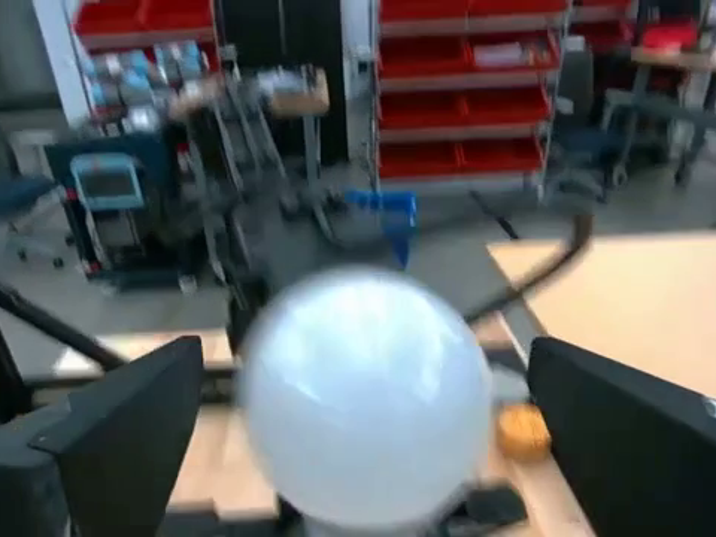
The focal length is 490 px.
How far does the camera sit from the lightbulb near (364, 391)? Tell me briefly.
The camera is 0.10 meters from the lightbulb near (364, 391).
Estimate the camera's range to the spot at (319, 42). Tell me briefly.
Roughly 3.82 meters.
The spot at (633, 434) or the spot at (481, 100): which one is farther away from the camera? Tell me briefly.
The spot at (481, 100) is the more distant one.
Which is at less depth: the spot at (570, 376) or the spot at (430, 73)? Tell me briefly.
Pretty sure it's the spot at (570, 376).
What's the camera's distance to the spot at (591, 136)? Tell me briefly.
Approximately 3.62 meters.
